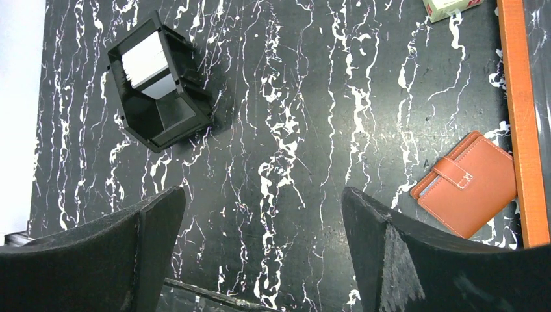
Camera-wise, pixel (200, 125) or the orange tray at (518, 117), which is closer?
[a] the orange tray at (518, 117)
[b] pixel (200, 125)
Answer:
a
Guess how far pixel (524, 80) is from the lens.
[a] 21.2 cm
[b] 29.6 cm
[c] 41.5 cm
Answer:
b
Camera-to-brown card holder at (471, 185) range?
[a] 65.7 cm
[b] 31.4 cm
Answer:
b
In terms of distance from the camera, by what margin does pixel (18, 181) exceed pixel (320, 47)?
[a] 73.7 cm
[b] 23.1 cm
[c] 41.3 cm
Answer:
b
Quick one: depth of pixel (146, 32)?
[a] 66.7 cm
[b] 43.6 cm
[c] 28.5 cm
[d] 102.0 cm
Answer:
b
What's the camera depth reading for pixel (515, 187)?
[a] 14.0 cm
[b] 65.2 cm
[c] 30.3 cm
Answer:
c
